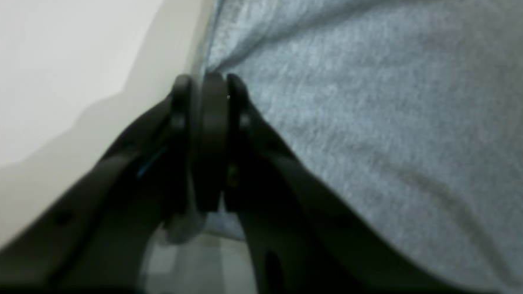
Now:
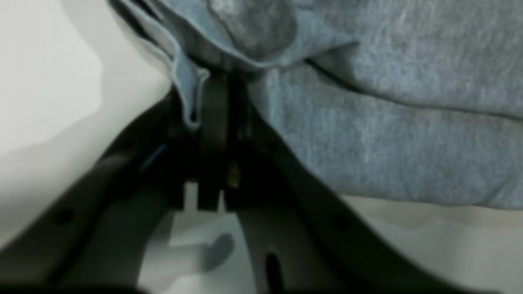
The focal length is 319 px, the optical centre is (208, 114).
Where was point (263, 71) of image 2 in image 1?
moved
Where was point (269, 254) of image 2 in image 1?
on the gripper
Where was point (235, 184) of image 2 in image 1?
on the gripper
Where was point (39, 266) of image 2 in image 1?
on the gripper
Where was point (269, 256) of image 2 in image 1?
on the gripper
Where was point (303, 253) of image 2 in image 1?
on the gripper
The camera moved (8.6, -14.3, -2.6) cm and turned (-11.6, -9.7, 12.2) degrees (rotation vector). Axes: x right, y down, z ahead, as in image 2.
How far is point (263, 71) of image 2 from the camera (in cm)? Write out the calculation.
In image 1: it moved, so can't triangulate
Estimated depth ≈ 11.2 cm
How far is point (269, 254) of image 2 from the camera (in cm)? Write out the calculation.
In image 1: it moves with the camera, so can't triangulate
Estimated depth ≈ 8.1 cm
